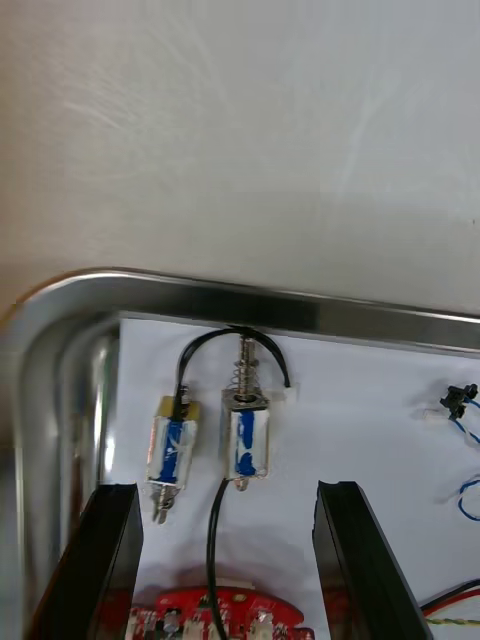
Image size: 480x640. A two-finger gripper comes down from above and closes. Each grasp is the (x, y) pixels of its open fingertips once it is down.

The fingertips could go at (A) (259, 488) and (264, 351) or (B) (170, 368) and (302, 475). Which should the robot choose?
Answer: A

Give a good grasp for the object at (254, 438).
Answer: [[237, 336], [249, 502]]

